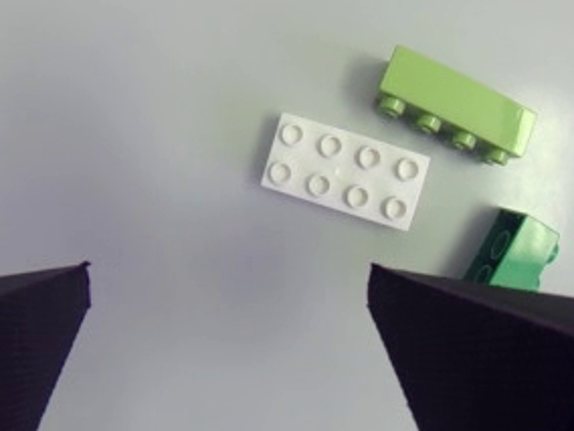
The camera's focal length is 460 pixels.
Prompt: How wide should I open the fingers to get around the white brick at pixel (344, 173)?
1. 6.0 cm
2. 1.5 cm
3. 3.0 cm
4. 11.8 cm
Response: 3

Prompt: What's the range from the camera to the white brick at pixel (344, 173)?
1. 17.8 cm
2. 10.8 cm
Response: 1

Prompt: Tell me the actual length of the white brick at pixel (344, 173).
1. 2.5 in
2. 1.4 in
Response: 1

